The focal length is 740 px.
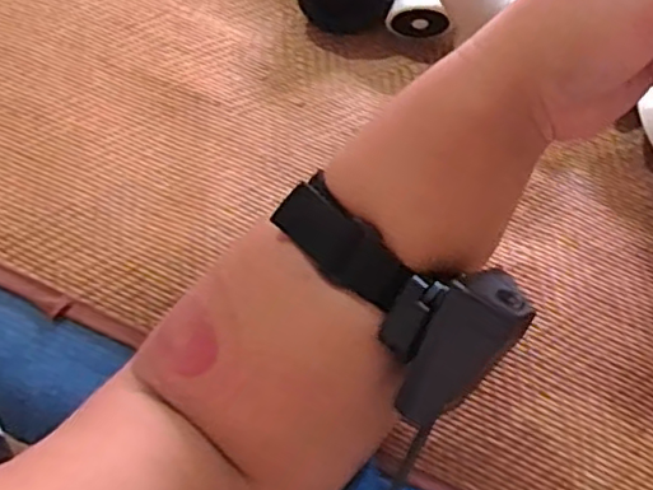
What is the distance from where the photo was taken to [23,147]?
465mm

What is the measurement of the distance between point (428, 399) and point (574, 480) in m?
0.094

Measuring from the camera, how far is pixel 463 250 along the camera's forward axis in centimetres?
31.5

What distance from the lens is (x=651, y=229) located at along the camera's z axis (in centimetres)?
38.8

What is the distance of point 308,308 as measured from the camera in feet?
1.017

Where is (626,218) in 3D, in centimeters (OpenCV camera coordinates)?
(17.0, -1.5, 39.3)

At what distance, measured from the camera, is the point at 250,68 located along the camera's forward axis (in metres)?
0.477

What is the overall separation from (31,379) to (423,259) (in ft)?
0.705

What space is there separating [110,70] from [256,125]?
101 millimetres

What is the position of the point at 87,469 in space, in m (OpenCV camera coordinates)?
(-0.086, 0.084, 0.308)

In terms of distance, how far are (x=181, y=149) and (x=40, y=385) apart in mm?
145

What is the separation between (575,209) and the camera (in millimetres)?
398

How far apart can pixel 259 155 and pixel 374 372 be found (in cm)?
17.4

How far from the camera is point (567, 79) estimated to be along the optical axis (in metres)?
0.272

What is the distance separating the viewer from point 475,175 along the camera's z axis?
29.9 cm

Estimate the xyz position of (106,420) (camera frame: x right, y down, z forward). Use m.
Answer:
(-0.085, 0.072, 0.331)

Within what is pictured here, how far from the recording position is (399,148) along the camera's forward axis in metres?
0.297
